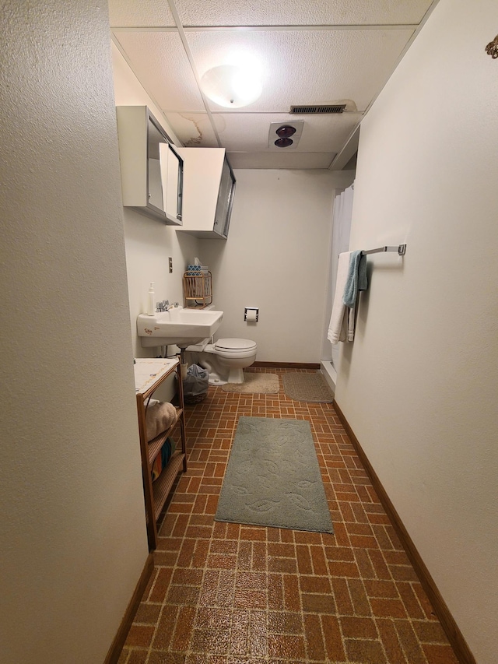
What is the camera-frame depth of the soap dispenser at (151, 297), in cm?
181.5
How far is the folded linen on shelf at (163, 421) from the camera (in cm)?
126.5
